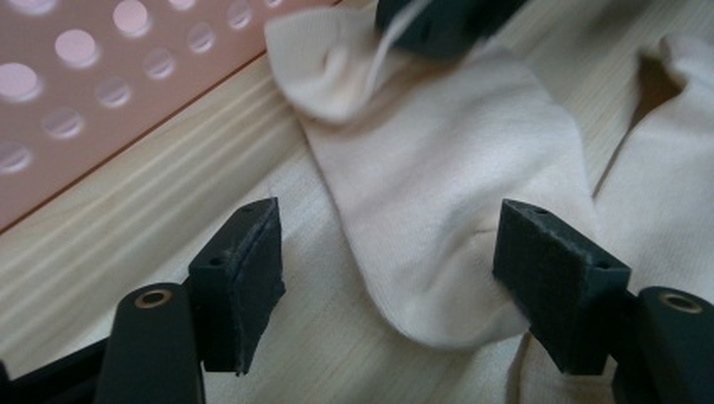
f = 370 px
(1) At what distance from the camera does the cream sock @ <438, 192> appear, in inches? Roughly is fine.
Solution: 4 inches
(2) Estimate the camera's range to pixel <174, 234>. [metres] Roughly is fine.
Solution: 0.11 metres
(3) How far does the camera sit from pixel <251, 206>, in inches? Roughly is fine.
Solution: 3 inches
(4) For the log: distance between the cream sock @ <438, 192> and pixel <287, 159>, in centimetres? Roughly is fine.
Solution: 6 centimetres
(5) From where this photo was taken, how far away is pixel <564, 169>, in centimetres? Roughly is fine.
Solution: 10 centimetres
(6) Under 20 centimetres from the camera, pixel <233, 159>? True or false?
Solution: true
